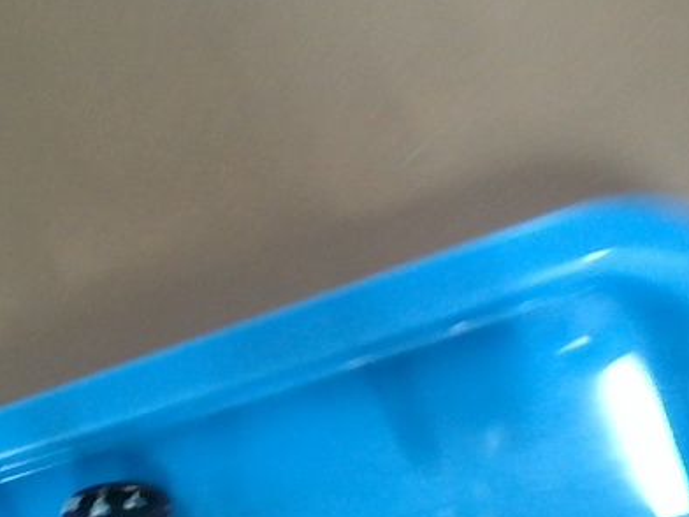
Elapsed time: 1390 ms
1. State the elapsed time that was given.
The elapsed time is 1390 ms.
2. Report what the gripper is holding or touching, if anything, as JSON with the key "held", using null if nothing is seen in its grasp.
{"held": null}
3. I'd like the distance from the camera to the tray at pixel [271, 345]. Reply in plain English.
It's roughly 15.4cm from the lens.
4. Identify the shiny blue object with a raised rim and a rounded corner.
It looks like a plastic tray.
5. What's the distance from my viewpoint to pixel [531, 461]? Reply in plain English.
Depth: 17.6cm.
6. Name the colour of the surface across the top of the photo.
Greyish brown
